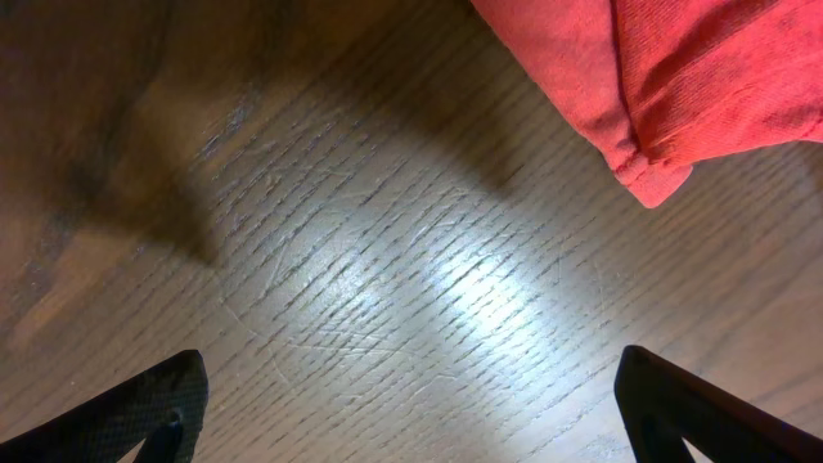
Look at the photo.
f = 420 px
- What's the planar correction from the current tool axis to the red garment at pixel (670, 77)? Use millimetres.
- right by 61 millimetres, up by 63 millimetres
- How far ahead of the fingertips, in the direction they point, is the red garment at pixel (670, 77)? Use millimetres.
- ~30 millimetres
